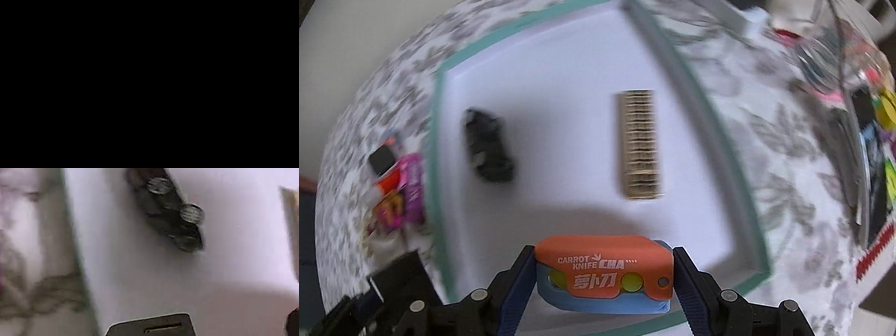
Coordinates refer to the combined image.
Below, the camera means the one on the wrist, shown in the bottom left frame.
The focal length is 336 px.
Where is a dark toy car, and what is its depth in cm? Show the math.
Pixel: (165, 205)
Edge pixels: (143, 216), (180, 193)
Size in pixels = √((180 - 143)² + (216 - 193)²) = 44 px
Actual size ≈ 2.6 cm
Depth = focal length · actual size / size in pixels = 336 · 2.6 / 44 = 19.9 cm
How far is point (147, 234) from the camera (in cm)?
21.5
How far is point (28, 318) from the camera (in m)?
0.18
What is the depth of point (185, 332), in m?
0.10
